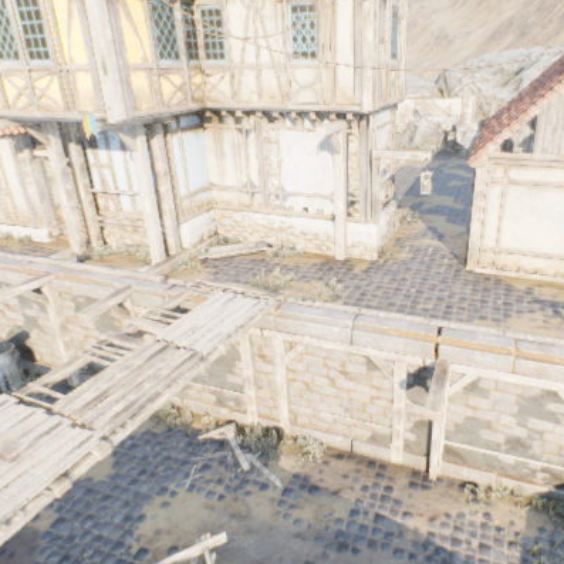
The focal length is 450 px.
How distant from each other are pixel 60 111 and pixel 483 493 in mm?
11913

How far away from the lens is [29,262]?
1348 cm

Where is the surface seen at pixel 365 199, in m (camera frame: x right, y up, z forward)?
(2.30, 2.25, 11.95)

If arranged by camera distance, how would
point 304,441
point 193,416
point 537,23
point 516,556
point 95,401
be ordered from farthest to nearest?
point 537,23
point 193,416
point 304,441
point 516,556
point 95,401

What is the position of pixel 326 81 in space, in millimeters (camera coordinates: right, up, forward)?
(1077, 4819, 10510)

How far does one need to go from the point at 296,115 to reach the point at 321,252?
3.83 metres

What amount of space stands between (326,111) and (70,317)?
8.69 m

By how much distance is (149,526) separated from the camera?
32.0ft

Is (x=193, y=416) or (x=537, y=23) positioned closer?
(x=193, y=416)

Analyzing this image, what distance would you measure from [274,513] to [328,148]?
856 centimetres

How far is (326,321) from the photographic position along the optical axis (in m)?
9.61

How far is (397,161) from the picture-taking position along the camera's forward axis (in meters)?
24.3

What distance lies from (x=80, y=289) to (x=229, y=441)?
534 centimetres

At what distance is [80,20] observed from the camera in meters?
9.10

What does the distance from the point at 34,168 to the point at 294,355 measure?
994cm

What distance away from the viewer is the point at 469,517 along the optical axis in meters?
8.94

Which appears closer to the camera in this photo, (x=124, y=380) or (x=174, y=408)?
(x=124, y=380)

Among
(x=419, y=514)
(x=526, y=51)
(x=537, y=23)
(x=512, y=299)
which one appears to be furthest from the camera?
(x=537, y=23)

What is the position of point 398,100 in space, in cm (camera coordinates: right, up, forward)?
(339, 530, 1247)

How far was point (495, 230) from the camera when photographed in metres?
10.6

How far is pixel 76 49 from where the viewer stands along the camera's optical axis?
31.1 feet

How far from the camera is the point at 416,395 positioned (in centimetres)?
942

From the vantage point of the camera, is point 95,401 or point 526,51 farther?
point 526,51
